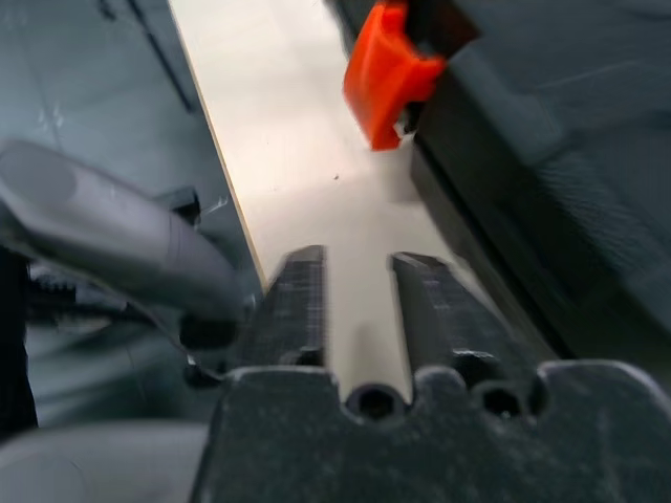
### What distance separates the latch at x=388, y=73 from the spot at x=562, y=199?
6.4 cm

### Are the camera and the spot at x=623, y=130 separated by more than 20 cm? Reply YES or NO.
NO

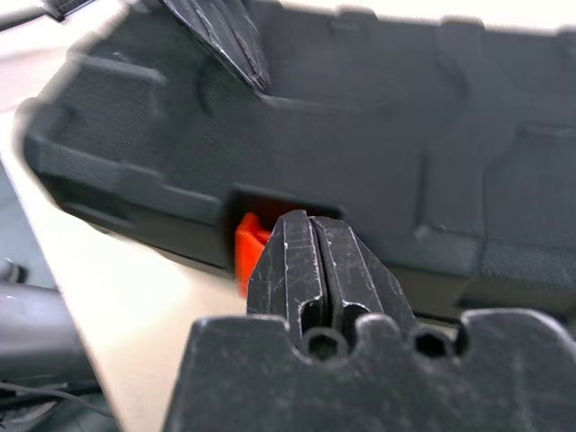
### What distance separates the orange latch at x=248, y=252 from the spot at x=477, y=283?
6.7 cm

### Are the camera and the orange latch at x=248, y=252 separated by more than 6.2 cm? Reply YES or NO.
YES

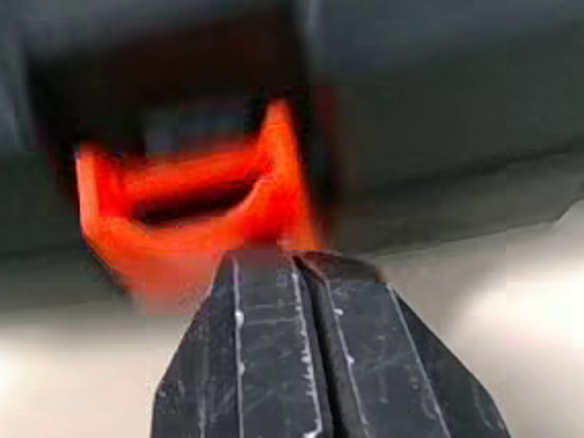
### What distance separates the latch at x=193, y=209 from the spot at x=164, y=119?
1.2 cm

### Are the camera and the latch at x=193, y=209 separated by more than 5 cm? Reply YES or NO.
YES

